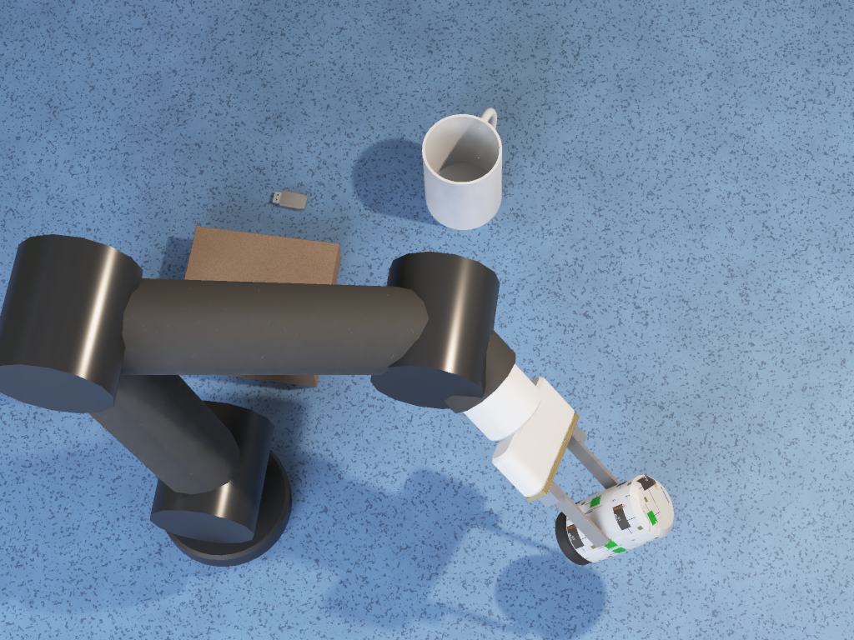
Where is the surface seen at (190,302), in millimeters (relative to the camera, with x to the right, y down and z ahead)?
(-202, -15, 1512)

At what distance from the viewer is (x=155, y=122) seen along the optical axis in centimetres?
210.6

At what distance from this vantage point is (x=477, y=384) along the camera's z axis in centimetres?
164.1

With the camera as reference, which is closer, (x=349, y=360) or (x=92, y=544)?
(x=349, y=360)

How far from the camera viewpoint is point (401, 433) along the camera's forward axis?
1942mm

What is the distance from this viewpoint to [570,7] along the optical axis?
214.9cm

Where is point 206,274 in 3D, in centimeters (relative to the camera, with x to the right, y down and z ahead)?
(-24.7, -5.1, 198.2)

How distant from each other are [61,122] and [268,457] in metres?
0.512

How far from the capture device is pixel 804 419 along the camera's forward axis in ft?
6.340

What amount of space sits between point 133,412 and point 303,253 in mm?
464

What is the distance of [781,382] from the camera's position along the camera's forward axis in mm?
1950

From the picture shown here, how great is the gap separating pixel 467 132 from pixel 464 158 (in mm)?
64

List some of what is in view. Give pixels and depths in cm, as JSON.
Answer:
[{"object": "mug", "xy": [463, 161], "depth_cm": 206.2}]

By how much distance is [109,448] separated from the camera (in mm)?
1946

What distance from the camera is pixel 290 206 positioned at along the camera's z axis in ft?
6.718

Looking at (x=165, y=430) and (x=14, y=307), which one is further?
(x=165, y=430)

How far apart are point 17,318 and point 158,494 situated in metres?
0.386

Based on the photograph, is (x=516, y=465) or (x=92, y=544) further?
(x=92, y=544)
